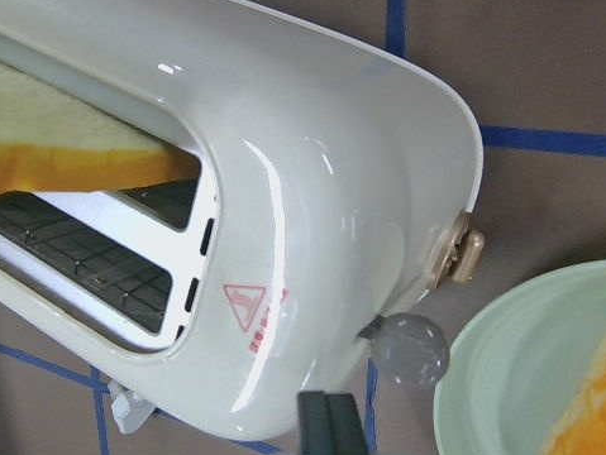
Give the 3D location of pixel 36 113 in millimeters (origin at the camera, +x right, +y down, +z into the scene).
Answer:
(-78, -33, 168)

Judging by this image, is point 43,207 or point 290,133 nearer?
point 290,133

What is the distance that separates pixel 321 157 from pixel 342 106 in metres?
0.023

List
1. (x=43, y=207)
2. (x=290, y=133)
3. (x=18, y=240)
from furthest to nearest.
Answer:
(x=43, y=207) → (x=18, y=240) → (x=290, y=133)

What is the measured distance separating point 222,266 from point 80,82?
78 millimetres

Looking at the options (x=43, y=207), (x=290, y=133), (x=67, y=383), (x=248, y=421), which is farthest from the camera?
(x=67, y=383)

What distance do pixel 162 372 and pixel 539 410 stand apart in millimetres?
216

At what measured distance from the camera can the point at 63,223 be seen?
250 mm

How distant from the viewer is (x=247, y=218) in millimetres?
168

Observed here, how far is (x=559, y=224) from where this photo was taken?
0.944ft

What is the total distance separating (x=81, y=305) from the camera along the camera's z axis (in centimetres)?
21.9

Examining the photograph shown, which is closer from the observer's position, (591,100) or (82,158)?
(82,158)

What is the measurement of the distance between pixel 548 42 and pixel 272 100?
166 millimetres

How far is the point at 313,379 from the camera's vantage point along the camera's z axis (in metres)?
0.176

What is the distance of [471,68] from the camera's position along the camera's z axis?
28.4 cm

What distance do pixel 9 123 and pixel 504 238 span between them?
237mm

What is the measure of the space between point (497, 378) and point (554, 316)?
0.160ft

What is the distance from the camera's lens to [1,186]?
0.471 feet

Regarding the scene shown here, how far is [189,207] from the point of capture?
7.82 inches

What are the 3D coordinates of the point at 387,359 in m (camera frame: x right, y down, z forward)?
(0.026, 0.041, 0.182)

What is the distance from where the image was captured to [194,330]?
189 mm

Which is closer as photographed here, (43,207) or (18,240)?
(18,240)

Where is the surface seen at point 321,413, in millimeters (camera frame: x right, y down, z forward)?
(5, 46, 145)
